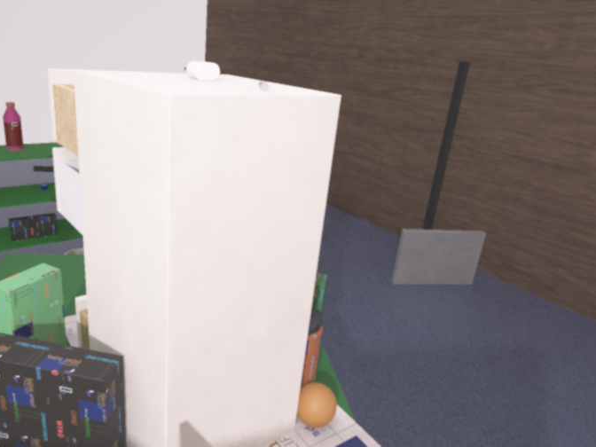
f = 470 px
Of the ball at x=316, y=405 and the surface at x=557, y=439, the one farther from the camera is the surface at x=557, y=439.
From the camera's viewpoint, the farther of the surface at x=62, y=309 and the surface at x=275, y=160 is the surface at x=62, y=309.
Looking through the camera, the surface at x=141, y=443 is about 0.596 m away.
As the crow flies, the surface at x=141, y=443 to the surface at x=36, y=325 is 0.266 m.
The charger at x=203, y=71 is at a depth of 0.570 m.
The additional distance from the camera to the surface at x=36, y=325, beyond the surface at x=195, y=186, is 0.252 m.
In camera coordinates, the surface at x=248, y=436 has a depth of 0.655 m.
The segment joining the ball at x=316, y=405 and the charger at x=203, y=71 has a length of 0.505 m.
